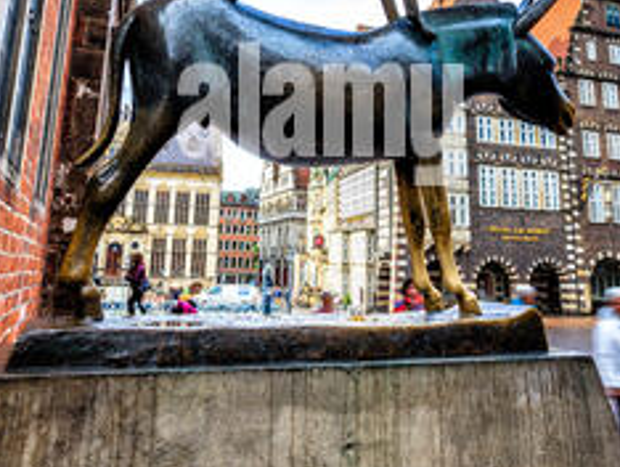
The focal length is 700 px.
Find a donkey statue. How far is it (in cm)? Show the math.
Location: (324, 136)
Edges: (102, 131), (557, 83)
Apparent size = √((557 - 102)² + (131 - 83)²) = 458 px
Actual size ≈ 121.3 cm
Depth = focal length × actual size / apparent size = 700 × 121.3 / 458 = 185.4 cm
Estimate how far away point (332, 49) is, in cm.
193.5
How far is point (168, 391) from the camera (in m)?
1.364
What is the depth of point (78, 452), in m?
1.287
